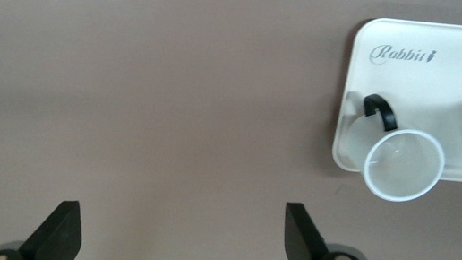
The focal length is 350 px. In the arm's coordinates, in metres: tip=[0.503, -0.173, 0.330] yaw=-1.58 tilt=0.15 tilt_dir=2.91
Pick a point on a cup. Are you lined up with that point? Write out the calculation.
Cup: at (399, 161)
Spot straight below the gripper: (204, 79)
Gap right in the picture ≈ 0.279 m
Gap up in the picture ≈ -0.120 m
Picture right, in the arm's axes = (cos(yaw), sin(yaw)) = (cos(-1.58), sin(-1.58)) = (-0.009, -1.000)
Picture up, in the arm's axes = (-sin(yaw), cos(yaw)) = (1.000, -0.009)
Move = gap right × picture right + gap up × picture up = 0.279 × (-0.009, -1.000) + (-0.120) × (1.000, -0.009) = (-0.123, -0.278) m
Goal = tip + move = (0.503, -0.173) + (-0.123, -0.278) = (0.380, -0.451) m
Length of the move = √((-0.123)² + (-0.278)²) = 0.304 m
Lined up (within 0.02 m)? 0.304 ≥ 0.02, so no
